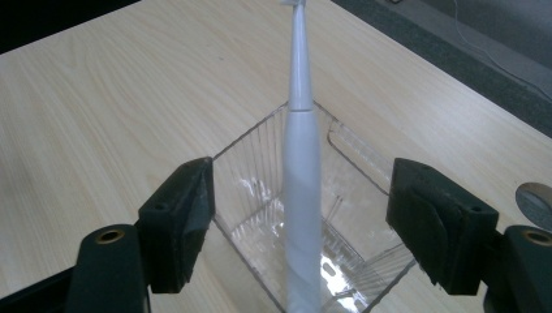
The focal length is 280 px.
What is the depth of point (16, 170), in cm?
28.1
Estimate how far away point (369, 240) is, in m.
0.245
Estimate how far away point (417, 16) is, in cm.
130.5
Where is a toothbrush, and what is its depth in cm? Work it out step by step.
Position in the image: (301, 138)
Edge pixels: (284, 156), (319, 155)
Size in pixels = √((319 − 284)² + (156 − 155)²) = 35 px
True size ≈ 2.1 cm
Distance from the camera = focal length × true size ÷ size in pixels = 280 × 2.1 ÷ 35 = 16.8 cm
